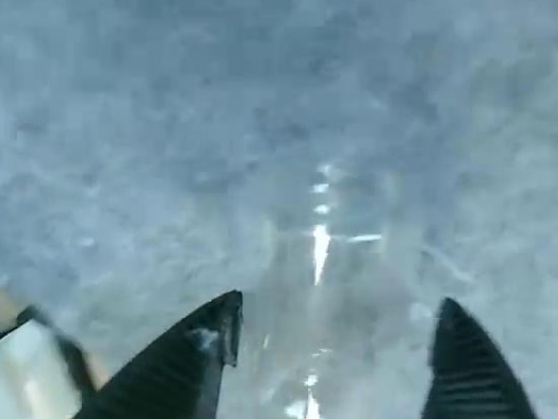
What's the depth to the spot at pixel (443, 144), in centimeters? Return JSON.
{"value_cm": 12.2}
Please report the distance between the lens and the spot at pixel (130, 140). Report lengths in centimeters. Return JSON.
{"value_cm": 13.9}
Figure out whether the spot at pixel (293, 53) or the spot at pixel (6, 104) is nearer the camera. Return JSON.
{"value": "spot at pixel (293, 53)"}
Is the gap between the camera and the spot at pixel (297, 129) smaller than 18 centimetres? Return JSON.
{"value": true}
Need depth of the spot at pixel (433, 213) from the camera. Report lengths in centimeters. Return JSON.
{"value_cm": 13.0}
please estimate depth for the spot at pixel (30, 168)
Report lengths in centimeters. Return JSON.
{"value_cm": 15.0}
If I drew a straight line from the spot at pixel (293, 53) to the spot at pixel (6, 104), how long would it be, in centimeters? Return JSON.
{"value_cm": 9.0}
